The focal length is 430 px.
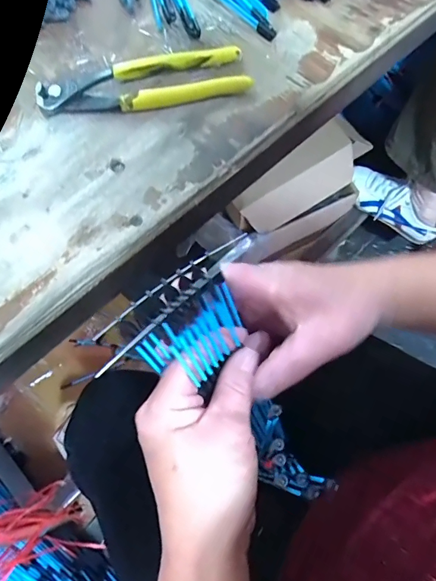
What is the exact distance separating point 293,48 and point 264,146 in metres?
0.110

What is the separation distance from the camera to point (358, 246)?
1.171 metres

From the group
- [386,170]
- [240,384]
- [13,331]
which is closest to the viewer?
[240,384]

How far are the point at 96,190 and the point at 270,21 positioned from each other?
226 millimetres

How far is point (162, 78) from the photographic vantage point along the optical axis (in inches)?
13.91

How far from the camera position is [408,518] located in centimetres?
23.7

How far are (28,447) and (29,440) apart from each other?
15 millimetres

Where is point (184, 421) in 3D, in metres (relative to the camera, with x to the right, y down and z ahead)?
(-0.018, 0.068, 0.222)

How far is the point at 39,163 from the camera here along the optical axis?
0.321m

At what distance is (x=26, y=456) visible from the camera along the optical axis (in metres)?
0.991

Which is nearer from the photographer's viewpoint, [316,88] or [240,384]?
[240,384]

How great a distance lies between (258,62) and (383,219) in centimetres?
72.8

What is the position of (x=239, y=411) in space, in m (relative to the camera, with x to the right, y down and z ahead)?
(0.011, 0.064, 0.227)

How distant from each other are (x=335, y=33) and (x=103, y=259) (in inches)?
11.34

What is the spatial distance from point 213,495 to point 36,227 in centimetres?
20.9

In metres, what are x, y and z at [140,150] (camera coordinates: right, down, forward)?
(-0.059, -0.106, 0.323)

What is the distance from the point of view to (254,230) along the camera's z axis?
0.895 metres

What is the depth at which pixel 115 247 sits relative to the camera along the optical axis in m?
0.287

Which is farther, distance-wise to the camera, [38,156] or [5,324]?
[38,156]

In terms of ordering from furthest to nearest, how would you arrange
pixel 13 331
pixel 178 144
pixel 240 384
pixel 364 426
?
1. pixel 364 426
2. pixel 178 144
3. pixel 13 331
4. pixel 240 384

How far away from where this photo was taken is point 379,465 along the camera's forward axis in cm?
35.8

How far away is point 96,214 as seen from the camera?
300 mm

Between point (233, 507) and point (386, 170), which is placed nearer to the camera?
point (233, 507)
